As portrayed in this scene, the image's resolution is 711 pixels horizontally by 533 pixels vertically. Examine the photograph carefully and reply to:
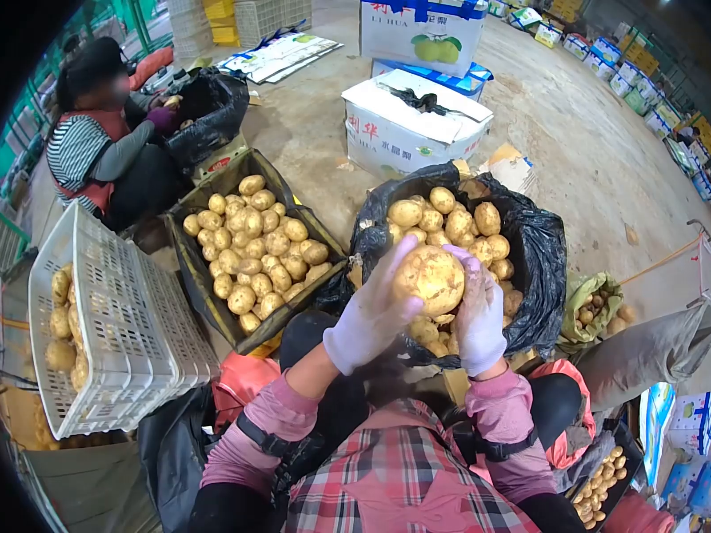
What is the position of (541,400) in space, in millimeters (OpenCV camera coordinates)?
(310, 223, 339)

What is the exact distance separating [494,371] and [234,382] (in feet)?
2.56

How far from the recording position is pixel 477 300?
272 mm

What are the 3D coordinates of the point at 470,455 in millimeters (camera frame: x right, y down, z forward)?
(161, 274, 300)

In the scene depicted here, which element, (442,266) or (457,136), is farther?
(457,136)

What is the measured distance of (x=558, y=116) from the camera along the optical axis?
1424mm

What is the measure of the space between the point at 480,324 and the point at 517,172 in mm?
556

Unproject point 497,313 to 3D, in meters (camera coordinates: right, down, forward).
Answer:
(0.158, 0.051, 0.273)

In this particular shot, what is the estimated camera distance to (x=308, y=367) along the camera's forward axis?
30.2 centimetres

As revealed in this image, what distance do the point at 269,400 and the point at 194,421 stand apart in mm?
469

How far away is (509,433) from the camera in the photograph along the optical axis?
25.0 cm

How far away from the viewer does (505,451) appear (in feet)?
0.82

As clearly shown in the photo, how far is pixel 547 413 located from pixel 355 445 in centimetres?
33.3

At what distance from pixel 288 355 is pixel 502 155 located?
712 millimetres

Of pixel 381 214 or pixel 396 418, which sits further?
pixel 381 214

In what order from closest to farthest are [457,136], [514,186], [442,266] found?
[442,266]
[514,186]
[457,136]

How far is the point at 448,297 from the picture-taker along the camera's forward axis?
0.908ft

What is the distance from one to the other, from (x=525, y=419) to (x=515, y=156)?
662 millimetres

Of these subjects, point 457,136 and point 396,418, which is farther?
point 457,136

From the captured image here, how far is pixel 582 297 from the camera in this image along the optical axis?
0.63 m

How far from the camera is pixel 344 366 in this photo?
0.29 metres

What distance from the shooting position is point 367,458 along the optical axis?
10.70 inches

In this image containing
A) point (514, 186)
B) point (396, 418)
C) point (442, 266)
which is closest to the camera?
point (442, 266)
